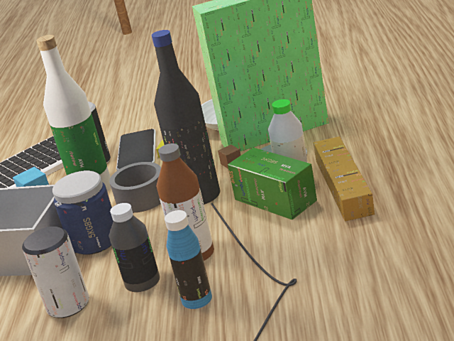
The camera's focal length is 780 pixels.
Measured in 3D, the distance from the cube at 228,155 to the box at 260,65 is 0.17 m.
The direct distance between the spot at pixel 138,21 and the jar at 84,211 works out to 1.20 m.
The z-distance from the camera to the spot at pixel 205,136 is 1.30 m.
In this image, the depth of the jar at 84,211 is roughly 1.22 m.
